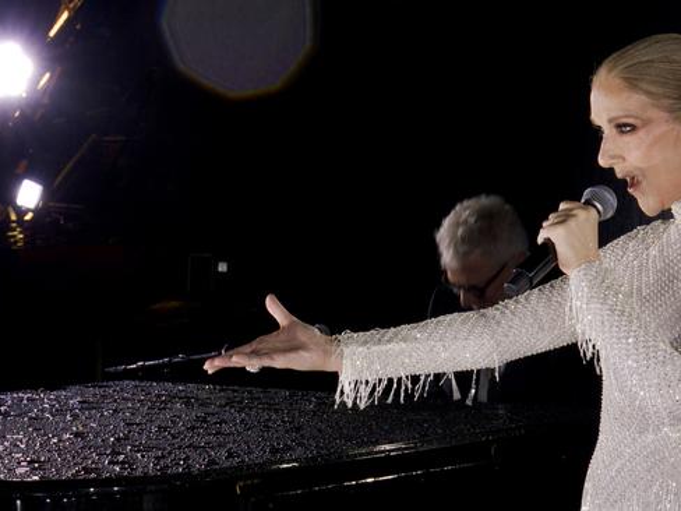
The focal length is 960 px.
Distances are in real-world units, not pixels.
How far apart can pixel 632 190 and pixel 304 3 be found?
511 centimetres

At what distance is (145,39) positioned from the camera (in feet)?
26.8

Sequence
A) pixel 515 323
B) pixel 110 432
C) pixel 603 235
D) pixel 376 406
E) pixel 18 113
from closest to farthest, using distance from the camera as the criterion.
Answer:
pixel 515 323 → pixel 110 432 → pixel 376 406 → pixel 603 235 → pixel 18 113

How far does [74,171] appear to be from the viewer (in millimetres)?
9137

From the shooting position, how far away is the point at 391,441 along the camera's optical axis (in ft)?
7.59

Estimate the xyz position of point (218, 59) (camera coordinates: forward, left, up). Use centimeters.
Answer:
(733, 93, 149)

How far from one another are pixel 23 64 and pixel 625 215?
392cm

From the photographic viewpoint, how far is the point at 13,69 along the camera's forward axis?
5841 millimetres

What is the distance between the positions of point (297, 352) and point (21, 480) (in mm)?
628

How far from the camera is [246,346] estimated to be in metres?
1.53

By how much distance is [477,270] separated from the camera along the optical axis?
387cm

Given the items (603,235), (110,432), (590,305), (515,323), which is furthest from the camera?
(603,235)

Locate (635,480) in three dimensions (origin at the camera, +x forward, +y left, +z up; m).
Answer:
(1.39, -0.43, -0.33)

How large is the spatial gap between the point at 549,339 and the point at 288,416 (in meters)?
1.23

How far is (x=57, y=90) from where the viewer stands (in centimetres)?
832

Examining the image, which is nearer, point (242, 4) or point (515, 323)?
point (515, 323)

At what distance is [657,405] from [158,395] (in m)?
2.03

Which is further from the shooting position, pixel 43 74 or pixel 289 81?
pixel 43 74

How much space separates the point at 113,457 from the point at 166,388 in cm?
120

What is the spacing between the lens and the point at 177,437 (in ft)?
7.45

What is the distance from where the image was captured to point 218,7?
24.4ft

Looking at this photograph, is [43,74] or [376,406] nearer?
[376,406]

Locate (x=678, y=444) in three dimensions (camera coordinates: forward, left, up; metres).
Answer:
(1.33, -0.48, -0.27)
